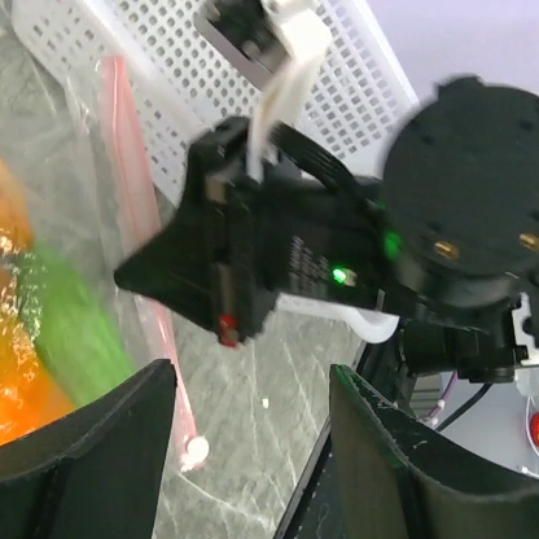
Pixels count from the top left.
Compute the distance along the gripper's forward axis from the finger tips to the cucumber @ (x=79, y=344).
Roughly 0.078m

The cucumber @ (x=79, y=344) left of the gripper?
Yes

